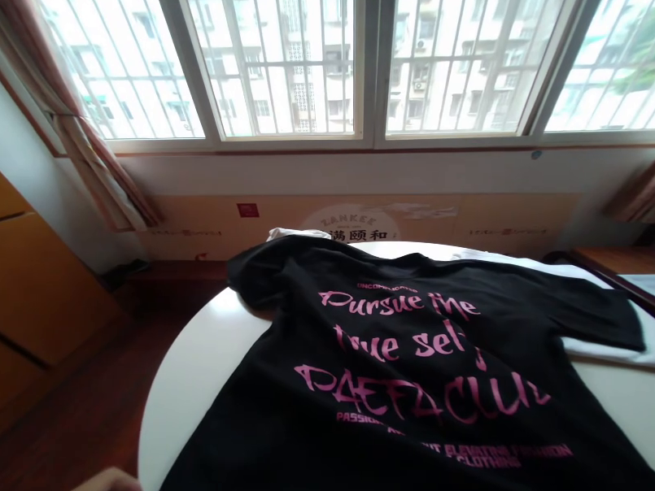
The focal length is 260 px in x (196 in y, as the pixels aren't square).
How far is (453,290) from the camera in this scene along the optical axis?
0.476 meters

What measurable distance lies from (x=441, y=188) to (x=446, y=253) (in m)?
0.822

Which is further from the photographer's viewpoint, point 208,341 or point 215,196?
point 215,196

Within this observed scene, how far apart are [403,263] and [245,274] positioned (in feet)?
1.162

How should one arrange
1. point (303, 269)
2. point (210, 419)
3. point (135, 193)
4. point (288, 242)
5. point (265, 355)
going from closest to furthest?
1. point (210, 419)
2. point (265, 355)
3. point (303, 269)
4. point (288, 242)
5. point (135, 193)

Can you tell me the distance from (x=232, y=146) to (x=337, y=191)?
0.576 metres

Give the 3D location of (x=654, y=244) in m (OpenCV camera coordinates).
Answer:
(1.661, -0.010, 1.229)

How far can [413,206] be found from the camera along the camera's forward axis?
54.40 inches

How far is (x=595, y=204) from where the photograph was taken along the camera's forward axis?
1.200 meters

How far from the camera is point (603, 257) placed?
3.612 ft

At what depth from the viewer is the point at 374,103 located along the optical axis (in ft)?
3.782

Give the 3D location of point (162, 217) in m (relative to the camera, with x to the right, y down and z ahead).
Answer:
(-0.924, -0.206, 1.530)

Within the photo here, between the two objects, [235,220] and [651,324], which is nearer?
[651,324]

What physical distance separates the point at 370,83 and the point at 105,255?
1815mm

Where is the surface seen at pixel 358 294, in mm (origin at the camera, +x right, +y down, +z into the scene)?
(61, 124, 486)

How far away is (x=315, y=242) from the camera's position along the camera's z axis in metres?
0.588

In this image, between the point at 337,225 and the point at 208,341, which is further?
the point at 337,225

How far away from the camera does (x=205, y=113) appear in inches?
47.25

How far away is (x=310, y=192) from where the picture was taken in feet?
4.591

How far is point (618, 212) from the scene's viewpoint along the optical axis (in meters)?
1.189

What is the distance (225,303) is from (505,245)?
5.035 ft

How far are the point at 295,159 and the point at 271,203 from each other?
0.327m

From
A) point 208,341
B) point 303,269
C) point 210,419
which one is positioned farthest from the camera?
point 303,269
